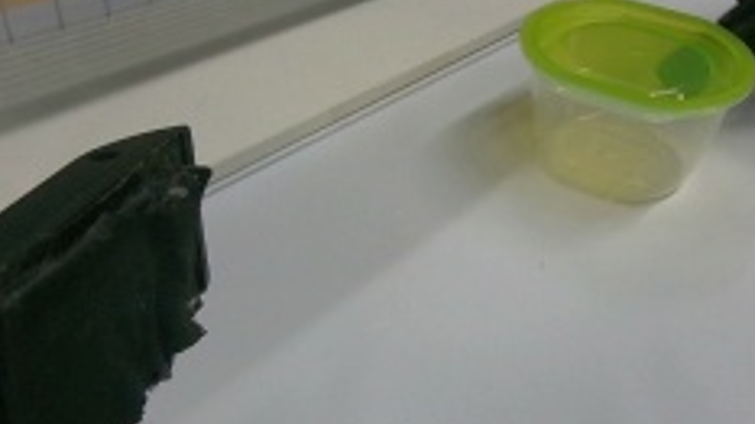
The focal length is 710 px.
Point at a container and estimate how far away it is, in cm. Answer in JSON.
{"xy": [643, 121], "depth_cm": 28.8}
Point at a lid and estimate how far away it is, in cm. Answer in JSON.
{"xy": [649, 59], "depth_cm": 35.9}
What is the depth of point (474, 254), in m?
0.282
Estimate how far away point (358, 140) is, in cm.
34.1
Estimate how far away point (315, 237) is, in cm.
28.1
